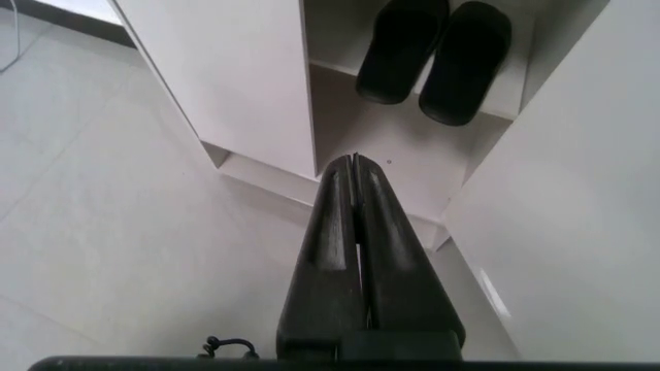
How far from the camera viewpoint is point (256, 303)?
770 mm

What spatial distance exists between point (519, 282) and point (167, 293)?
2.385 ft

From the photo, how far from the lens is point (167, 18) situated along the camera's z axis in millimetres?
454

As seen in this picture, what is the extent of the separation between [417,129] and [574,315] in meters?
0.449

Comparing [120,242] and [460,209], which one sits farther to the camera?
[120,242]

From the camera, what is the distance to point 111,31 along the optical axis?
1051 millimetres

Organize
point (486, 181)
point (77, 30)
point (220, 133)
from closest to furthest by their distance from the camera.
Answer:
point (486, 181)
point (220, 133)
point (77, 30)

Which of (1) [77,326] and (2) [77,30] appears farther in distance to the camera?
(2) [77,30]

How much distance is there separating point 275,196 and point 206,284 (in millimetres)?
266

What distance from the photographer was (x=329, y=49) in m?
0.526

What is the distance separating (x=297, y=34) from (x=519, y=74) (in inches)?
13.17

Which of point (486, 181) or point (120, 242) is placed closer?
point (486, 181)

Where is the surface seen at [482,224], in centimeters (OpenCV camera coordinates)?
(24.3, 6.6, 52.7)

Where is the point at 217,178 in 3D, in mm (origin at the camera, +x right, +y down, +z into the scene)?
(-288, -9, 890)

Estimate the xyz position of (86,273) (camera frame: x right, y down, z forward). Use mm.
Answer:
(-583, 223, 818)

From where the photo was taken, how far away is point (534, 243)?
1.420 feet

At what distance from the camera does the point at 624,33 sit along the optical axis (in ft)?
0.860

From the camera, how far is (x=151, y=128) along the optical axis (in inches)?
37.86

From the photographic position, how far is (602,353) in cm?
38.8

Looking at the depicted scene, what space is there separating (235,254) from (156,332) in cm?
24.0

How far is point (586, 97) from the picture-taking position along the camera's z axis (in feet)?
1.001

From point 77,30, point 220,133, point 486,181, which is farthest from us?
point 77,30

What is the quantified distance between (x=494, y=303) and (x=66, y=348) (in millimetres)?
890
